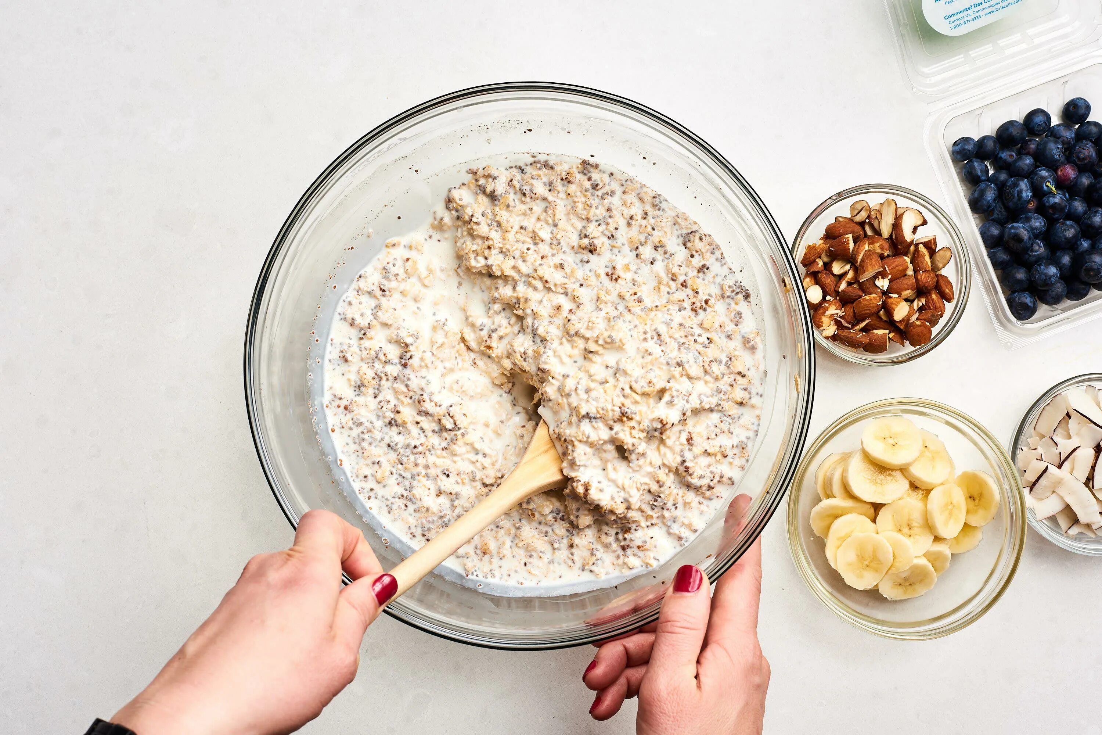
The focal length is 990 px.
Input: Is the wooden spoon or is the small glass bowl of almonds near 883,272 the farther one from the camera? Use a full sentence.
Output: Checking the wooden spoon against the small glass bowl of almonds near 883,272, the farther from the camera turns out to be the small glass bowl of almonds.
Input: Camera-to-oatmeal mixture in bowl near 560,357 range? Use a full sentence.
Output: The oatmeal mixture in bowl near 560,357 has a depth from the camera of 456 mm.
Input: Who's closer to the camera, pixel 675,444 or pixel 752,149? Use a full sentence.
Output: In the comparison between pixel 675,444 and pixel 752,149, the closer to the camera is pixel 675,444.
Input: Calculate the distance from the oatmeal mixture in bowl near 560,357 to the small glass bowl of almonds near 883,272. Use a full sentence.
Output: From the oatmeal mixture in bowl near 560,357 to the small glass bowl of almonds near 883,272 it is 189 mm.
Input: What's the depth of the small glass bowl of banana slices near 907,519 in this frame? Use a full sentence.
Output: The small glass bowl of banana slices near 907,519 is at a depth of 510 mm.
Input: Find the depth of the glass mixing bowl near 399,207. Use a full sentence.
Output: The depth of the glass mixing bowl near 399,207 is 513 mm.
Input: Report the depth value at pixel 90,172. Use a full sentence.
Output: The camera is separated from pixel 90,172 by 548 mm.
